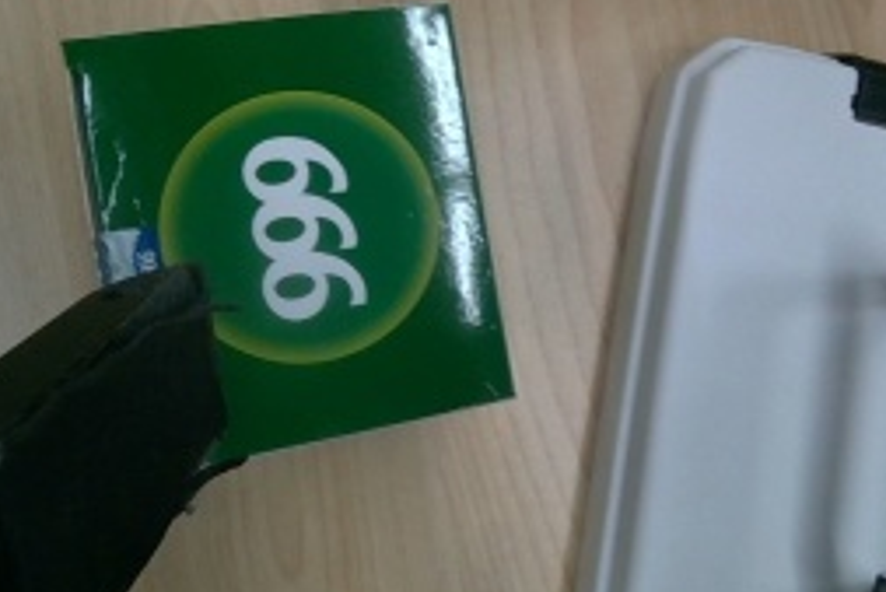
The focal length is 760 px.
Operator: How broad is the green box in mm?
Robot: I'd estimate 74 mm.
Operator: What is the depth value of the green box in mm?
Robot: I'd estimate 151 mm.
